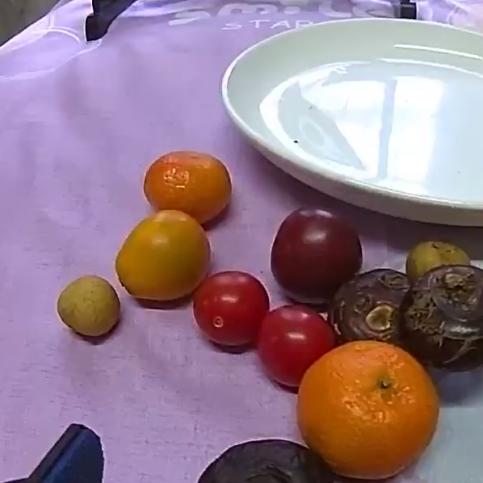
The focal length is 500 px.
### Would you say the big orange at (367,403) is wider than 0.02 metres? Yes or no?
Yes.

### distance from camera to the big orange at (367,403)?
0.142 metres.

